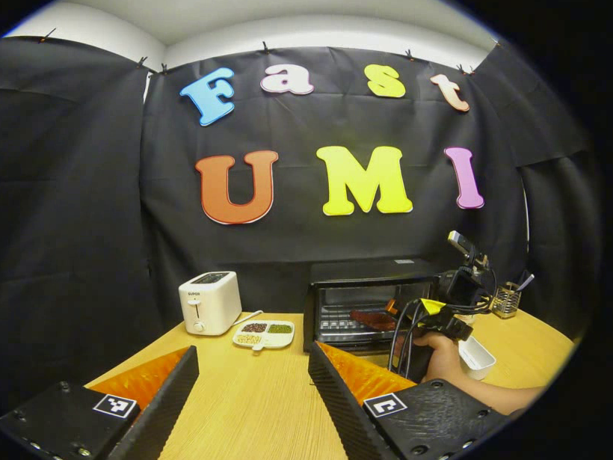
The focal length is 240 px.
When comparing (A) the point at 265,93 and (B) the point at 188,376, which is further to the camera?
(A) the point at 265,93

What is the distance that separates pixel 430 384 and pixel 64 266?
755 mm

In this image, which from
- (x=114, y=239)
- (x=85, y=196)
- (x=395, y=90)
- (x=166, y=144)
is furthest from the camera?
(x=395, y=90)

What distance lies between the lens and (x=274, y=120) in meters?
0.799

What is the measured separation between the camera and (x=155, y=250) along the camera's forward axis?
28.19 inches

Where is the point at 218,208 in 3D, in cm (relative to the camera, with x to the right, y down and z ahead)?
(-29.0, -8.6, 75.8)

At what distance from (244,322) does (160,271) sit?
15.28 inches

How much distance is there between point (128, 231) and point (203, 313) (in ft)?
1.362

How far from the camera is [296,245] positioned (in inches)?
30.41

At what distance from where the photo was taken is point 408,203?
0.802 m

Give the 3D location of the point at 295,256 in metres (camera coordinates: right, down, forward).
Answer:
(-0.034, 0.098, 0.769)

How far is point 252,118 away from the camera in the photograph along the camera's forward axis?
793mm

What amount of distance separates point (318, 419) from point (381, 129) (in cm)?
99.6

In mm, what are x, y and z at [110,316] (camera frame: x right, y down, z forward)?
(-582, 298, 496)

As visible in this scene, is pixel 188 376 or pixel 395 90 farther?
pixel 395 90

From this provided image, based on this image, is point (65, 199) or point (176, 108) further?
point (176, 108)

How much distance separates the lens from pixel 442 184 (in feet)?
2.580

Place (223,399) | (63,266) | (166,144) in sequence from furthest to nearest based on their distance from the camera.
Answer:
(166,144), (63,266), (223,399)

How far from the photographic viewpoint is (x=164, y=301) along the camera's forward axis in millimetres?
720

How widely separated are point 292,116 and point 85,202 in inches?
30.54

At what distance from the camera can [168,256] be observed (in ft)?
2.432

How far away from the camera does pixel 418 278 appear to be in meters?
0.422

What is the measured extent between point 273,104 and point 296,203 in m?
0.459
